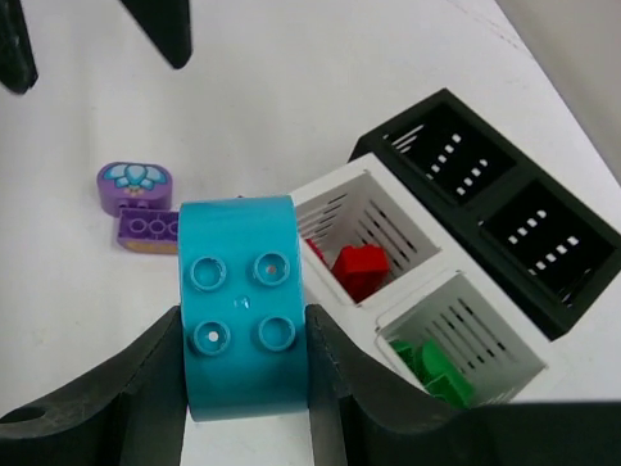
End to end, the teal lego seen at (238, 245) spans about 0.059m.
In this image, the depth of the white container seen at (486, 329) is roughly 0.324m.
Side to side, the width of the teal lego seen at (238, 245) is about 0.031m.
